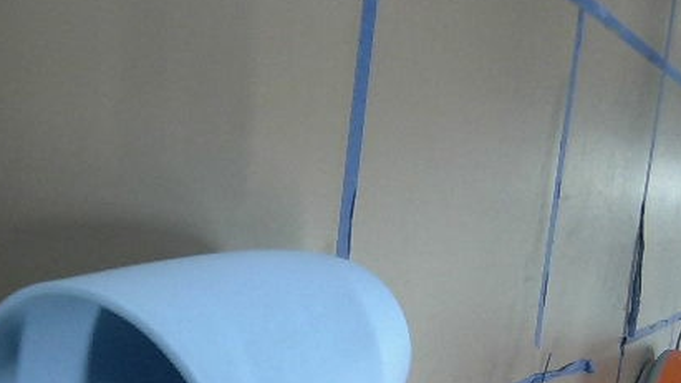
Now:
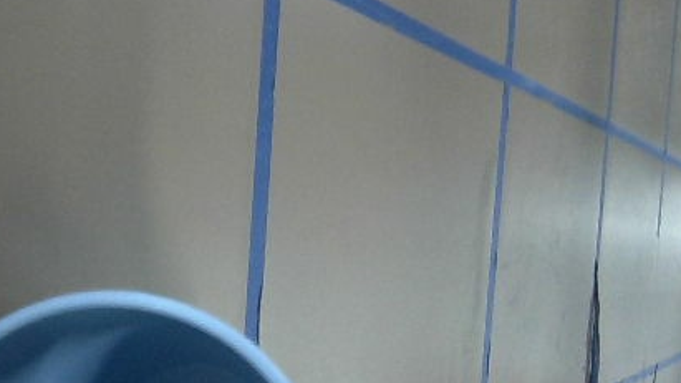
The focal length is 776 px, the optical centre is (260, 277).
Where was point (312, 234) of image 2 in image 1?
[403, 143]
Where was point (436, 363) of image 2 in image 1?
[500, 290]
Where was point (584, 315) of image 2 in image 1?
[628, 256]
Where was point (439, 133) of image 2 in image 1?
[519, 52]
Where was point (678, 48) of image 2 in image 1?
out of view
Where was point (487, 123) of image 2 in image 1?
[562, 47]
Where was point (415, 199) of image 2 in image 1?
[493, 119]
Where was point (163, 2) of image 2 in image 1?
out of view
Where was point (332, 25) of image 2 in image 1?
out of view
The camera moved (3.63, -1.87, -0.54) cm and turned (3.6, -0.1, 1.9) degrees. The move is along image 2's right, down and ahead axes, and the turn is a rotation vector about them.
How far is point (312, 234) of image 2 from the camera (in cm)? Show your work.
Match in image 1: (403, 143)
Lens distortion: small
Corrected for the turn = (403, 143) rotated by (-3.6, 0.1, -1.9) degrees = (399, 188)
Parallax in x = 399 - 312 = 87 px
Pixels from centre = 399 - 260 = 139 px
Depth = (focal length * move right - pixels from centre * move ahead) / parallax = (776 * 3.63 - 139 * (-0.54)) / 87 = (2816.88 - (-75.06)) / 87 = 2891.94 / 87 = 33.2 cm
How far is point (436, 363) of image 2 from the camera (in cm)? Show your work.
Match in image 1: (500, 290)
Lens distortion: small
Corrected for the turn = (500, 290) rotated by (-3.6, 0.1, -1.9) degrees = (503, 331)
Parallax in x = 503 - 436 = 67 px
Pixels from centre = 503 - 260 = 243 px
Depth = (focal length * move right - pixels from centre * move ahead) / parallax = (776 * 3.63 - 243 * (-0.54)) / 67 = (2816.88 - (-131.22)) / 67 = 2948.1 / 67 = 44.0 cm
